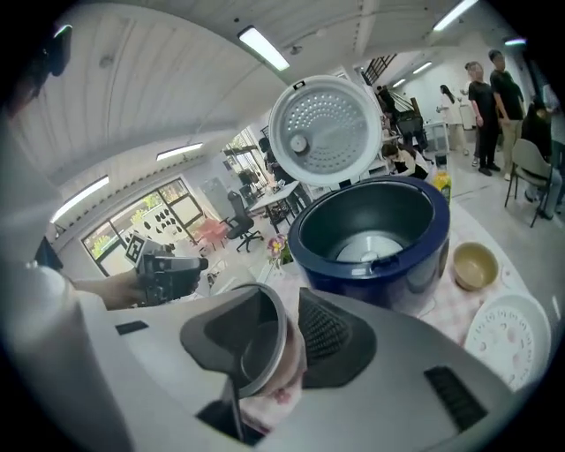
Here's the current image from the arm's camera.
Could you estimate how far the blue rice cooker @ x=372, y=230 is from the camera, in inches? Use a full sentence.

Relative to the camera, the blue rice cooker @ x=372, y=230 sits at a depth of 11.3 in.

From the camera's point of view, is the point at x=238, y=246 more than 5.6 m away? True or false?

False

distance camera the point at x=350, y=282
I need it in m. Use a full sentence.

The distance between the lens and the point at x=350, y=282 is 0.122 m.

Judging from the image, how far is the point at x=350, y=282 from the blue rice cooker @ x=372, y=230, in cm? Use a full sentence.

The vector from the point at x=350, y=282 to the blue rice cooker @ x=372, y=230 has a length of 22.7 cm.

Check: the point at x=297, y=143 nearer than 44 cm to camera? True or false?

True

